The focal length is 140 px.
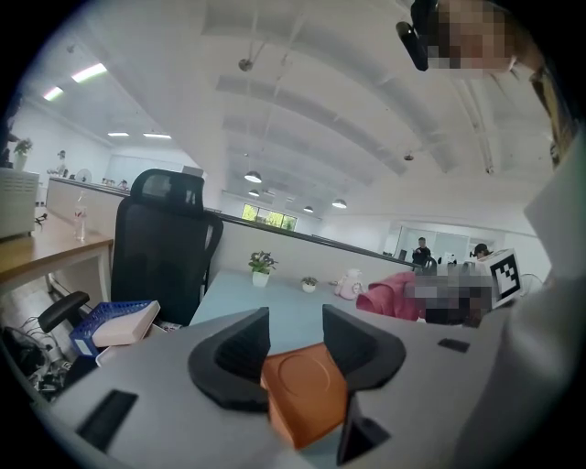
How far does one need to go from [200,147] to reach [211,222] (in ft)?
13.324

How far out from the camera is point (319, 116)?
2.533 m

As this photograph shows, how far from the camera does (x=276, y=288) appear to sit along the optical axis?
1.973 ft

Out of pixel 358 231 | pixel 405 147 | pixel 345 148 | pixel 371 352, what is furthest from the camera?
pixel 358 231

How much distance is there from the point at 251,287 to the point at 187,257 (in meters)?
0.290

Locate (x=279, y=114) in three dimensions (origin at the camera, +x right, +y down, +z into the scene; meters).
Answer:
(-0.352, -2.878, 2.643)

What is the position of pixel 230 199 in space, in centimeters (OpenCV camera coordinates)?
(-255.8, -147.7, 511.3)

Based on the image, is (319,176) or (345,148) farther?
(319,176)

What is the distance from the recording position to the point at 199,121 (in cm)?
217.5

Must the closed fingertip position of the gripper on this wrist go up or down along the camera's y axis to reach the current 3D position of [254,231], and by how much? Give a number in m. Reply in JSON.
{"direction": "up", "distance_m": 0.078}

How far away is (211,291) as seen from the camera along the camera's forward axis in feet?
1.377

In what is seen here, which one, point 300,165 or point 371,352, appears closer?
point 371,352

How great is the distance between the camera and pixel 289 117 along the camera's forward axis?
2.686 meters

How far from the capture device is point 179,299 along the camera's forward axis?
43.8cm

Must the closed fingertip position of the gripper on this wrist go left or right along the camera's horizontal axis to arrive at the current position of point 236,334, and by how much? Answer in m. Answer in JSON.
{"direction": "left", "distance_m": 0.037}

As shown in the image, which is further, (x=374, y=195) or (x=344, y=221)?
(x=344, y=221)

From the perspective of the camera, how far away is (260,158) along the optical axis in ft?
14.331

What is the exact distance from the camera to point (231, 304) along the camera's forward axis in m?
0.392

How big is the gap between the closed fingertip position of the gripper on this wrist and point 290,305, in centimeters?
43.3

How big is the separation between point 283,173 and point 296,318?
17.447 ft

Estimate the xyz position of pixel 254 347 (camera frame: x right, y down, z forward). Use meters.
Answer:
(-0.025, 0.069, 0.070)

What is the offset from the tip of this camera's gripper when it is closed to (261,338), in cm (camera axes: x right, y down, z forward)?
(-3.0, 1.6, -3.0)

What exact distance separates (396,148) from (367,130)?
91.8cm

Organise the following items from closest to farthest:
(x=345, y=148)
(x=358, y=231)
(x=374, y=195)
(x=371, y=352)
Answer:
(x=371, y=352) < (x=345, y=148) < (x=374, y=195) < (x=358, y=231)

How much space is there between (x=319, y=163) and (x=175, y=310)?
4700mm

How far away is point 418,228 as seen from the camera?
364.7cm

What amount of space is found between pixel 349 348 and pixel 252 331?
0.191 feet
